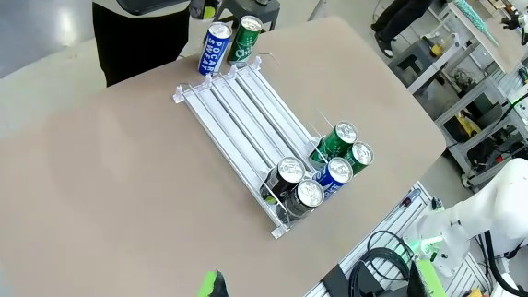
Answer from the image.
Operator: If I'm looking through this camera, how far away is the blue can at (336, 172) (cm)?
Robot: About 60 cm
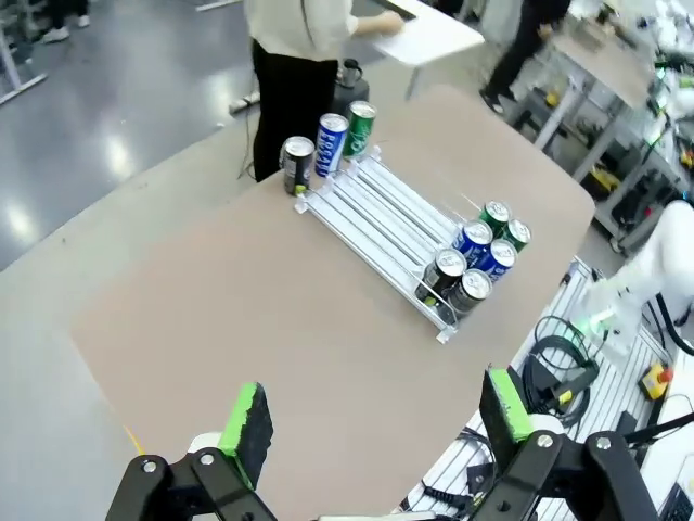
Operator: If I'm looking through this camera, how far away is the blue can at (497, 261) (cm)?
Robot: About 60 cm
